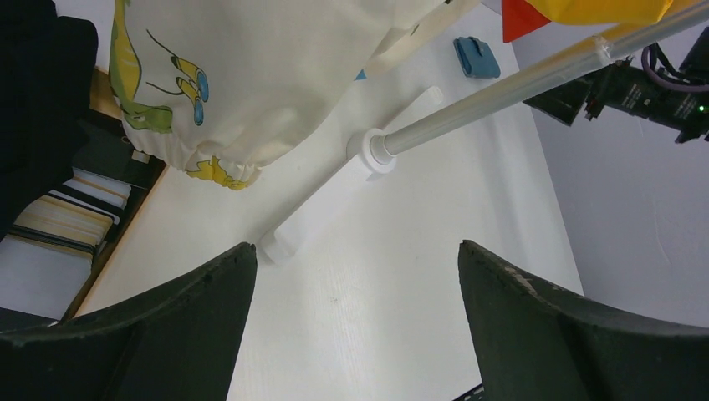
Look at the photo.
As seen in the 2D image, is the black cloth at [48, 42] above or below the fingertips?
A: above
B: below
A
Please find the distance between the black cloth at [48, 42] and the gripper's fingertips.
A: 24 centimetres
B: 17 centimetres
A
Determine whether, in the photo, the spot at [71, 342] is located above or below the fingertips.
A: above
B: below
B
